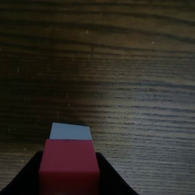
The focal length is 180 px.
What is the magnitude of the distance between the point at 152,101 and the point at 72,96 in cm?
5.4

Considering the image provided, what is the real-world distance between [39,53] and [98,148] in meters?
0.078

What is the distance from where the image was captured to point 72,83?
0.115 metres

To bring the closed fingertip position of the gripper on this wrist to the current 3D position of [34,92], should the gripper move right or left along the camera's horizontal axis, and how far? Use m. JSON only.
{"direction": "left", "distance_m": 0.025}

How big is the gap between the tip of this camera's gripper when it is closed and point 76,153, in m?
0.017

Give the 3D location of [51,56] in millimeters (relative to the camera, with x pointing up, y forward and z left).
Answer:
(26, 108, 29)

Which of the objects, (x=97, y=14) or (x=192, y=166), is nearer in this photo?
(x=97, y=14)

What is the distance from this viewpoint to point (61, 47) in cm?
10.8

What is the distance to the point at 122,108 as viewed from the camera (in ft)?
0.410

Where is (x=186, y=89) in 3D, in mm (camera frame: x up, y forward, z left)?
(5, 129, -58)

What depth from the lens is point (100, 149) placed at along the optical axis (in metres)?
0.130

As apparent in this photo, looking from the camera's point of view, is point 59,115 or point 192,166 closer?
point 59,115

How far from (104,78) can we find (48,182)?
7.2 cm

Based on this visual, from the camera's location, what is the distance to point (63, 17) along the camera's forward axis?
0.104 meters

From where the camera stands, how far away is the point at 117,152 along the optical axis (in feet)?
0.436

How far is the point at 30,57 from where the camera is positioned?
106mm

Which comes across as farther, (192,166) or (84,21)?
(192,166)

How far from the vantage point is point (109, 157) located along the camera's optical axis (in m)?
0.133

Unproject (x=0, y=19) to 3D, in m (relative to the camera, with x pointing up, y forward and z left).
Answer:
(0.047, 0.098, 0.059)

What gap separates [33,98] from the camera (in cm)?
11.3

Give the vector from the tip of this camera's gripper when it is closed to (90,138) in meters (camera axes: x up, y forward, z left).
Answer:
(0.010, 0.017, -0.012)

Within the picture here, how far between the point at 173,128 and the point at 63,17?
0.107 m

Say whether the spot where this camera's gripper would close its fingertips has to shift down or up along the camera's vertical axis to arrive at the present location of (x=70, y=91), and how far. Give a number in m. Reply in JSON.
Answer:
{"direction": "up", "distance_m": 0.040}

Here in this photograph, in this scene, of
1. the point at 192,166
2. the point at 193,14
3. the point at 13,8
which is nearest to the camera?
the point at 13,8

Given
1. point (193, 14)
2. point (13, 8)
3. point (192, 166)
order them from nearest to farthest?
point (13, 8) < point (193, 14) < point (192, 166)

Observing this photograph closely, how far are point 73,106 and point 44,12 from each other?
0.204ft

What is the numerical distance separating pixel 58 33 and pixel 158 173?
0.126 m
